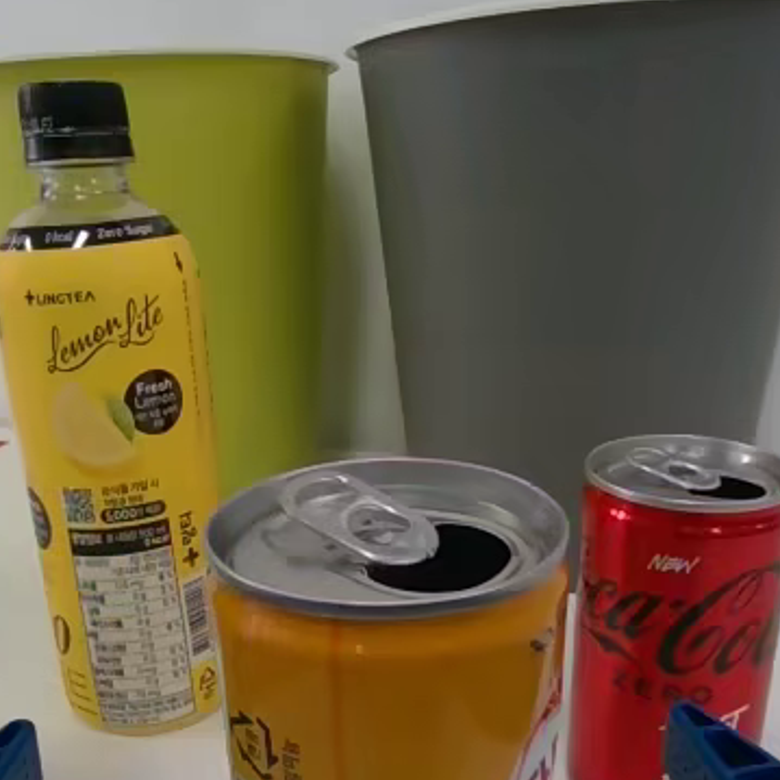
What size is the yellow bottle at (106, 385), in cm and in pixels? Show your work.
Physical size ≈ 20.5 cm
Opposite edges: (74, 83), (144, 734)
Size in the image = √((144 - 74)² + (734 - 83)²) = 655 px
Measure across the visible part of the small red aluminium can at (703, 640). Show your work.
Physical size ≈ 4.9 cm
Opposite edges: (576, 631), (773, 646)
Size in the image = √((773 - 576)² + (646 - 631)²) = 198 px
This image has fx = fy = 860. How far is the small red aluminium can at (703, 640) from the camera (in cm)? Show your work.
Depth = focal length · physical size / size in the image = 860 · 4.9 / 198 = 21.3 cm
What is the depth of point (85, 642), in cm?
28.2
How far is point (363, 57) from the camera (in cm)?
34.4
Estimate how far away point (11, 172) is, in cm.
35.4
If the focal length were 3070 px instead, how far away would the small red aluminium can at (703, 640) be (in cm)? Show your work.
Depth = focal length · physical size / size in the image = 3070 · 4.9 / 198 = 76.0 cm
